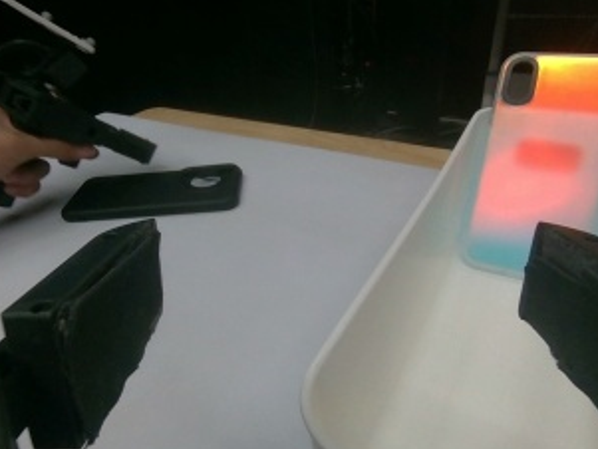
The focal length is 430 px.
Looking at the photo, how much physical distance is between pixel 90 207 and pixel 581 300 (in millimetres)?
401

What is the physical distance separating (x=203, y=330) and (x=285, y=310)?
0.053 m

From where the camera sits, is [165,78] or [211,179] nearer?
[211,179]

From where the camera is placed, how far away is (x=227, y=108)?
1642 millimetres

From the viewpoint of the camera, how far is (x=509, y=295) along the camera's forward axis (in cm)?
27.5

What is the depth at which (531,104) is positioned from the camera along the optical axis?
0.920 ft

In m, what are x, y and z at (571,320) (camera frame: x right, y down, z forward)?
(0.050, 0.018, 0.079)

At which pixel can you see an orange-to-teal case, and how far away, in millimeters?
[555, 161], 280 millimeters

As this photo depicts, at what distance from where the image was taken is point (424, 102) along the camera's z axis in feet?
5.837

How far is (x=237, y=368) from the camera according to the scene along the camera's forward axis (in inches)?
9.61

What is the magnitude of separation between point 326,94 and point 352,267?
1428 mm

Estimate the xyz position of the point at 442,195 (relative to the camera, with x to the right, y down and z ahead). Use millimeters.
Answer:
(76, -15, 229)

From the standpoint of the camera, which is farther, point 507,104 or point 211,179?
point 211,179

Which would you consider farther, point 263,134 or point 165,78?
point 165,78

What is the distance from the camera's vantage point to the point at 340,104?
5.809 ft

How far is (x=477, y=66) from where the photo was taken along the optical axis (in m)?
1.590

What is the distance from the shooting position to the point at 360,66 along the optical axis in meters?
1.965

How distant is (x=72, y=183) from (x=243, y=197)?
199 millimetres
